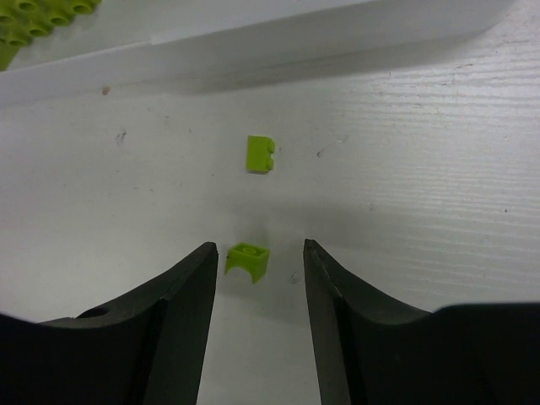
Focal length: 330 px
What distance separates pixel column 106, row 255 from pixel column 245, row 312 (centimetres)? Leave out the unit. 9.0
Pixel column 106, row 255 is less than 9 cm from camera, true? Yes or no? No.
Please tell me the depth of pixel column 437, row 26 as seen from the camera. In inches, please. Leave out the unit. 5.2
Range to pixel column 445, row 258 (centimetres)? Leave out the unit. 14.1
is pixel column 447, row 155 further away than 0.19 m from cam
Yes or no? No.
